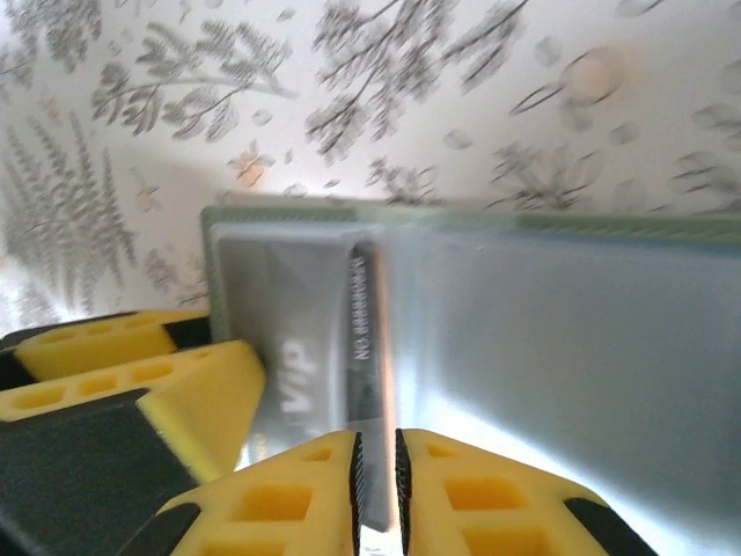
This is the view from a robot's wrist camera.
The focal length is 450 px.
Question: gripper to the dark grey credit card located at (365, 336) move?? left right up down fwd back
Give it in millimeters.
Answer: left 3mm, up 10mm and forward 28mm

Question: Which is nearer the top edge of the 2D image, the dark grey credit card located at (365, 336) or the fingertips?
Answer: the dark grey credit card located at (365, 336)

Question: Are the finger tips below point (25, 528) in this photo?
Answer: no

